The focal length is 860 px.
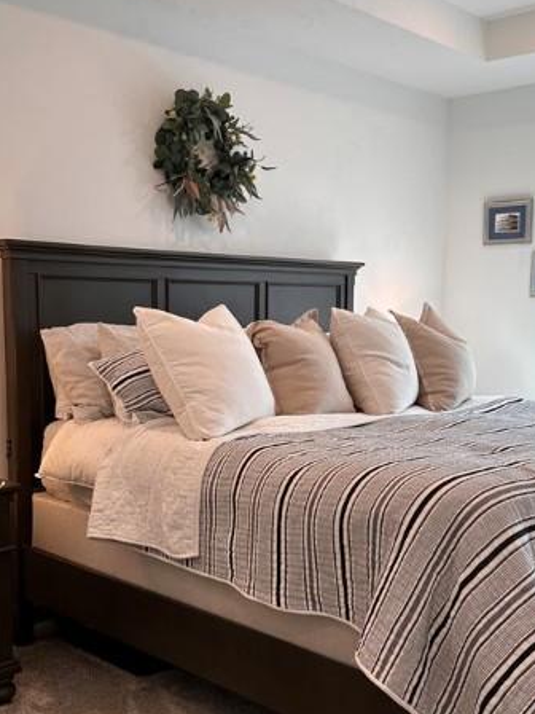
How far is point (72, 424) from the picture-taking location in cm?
315

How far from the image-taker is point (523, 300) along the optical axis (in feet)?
16.8

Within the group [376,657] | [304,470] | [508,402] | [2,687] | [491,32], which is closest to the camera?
[376,657]

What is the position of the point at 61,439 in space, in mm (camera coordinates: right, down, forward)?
(-742, 297, 3119)

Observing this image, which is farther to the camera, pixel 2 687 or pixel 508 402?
pixel 508 402

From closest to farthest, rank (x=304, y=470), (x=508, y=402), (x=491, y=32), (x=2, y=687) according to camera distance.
(x=304, y=470)
(x=2, y=687)
(x=508, y=402)
(x=491, y=32)

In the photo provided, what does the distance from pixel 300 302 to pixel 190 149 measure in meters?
1.00

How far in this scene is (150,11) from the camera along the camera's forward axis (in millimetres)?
3775

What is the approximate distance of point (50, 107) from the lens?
3436 millimetres

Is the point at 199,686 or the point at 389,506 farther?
the point at 199,686

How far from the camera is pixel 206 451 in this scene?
2600 mm

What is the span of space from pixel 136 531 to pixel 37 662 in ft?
2.52

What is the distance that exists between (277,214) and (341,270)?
47 cm

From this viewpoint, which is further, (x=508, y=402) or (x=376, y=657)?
(x=508, y=402)

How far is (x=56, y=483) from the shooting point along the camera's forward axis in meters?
3.15

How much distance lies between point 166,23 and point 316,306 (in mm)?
1523

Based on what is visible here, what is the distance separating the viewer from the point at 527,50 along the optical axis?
4.39 m

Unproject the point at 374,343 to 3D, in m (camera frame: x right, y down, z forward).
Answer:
(0.44, -0.05, 3.49)

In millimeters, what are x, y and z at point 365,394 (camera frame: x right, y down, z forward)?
(389, 149, 3383)

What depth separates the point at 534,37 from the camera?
172 inches

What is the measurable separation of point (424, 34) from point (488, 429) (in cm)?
219

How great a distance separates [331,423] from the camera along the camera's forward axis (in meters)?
3.02

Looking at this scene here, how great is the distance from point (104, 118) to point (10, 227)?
0.65 metres
